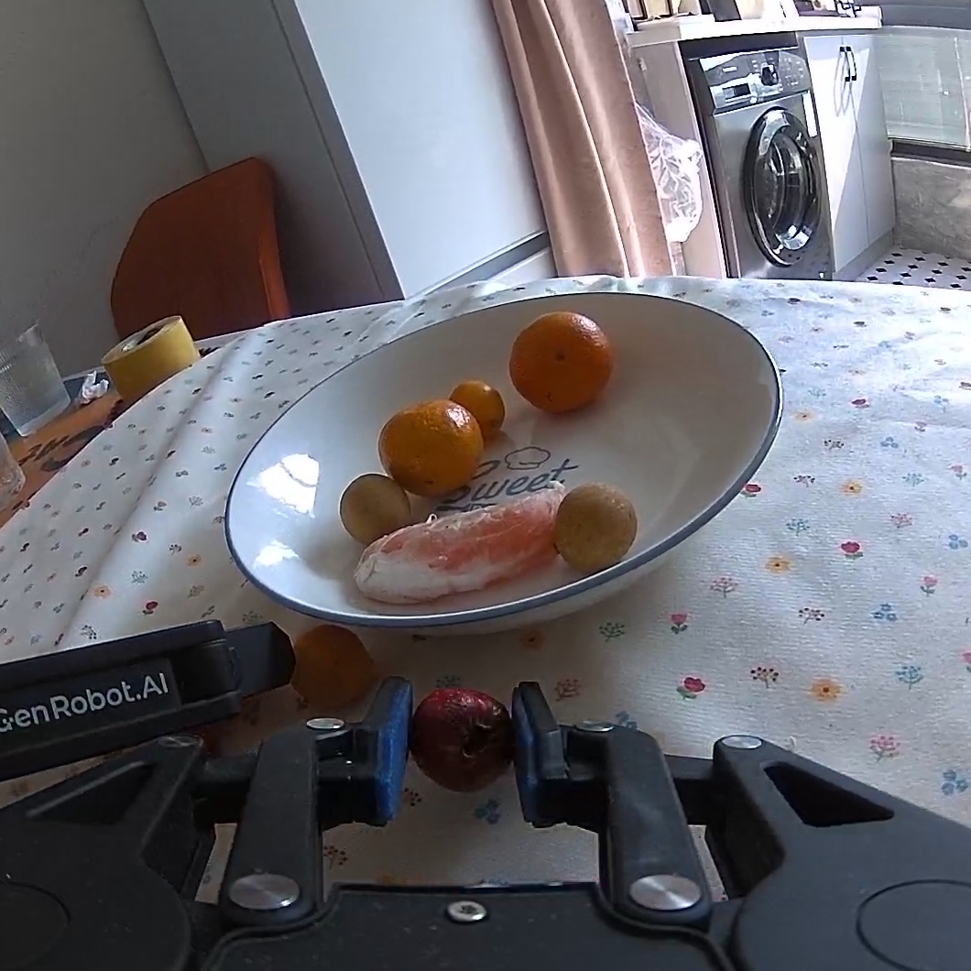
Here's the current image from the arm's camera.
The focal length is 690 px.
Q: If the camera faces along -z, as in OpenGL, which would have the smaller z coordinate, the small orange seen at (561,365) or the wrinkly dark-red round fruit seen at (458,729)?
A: The small orange.
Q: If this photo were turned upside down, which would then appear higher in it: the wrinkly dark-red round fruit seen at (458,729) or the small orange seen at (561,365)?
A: The wrinkly dark-red round fruit.
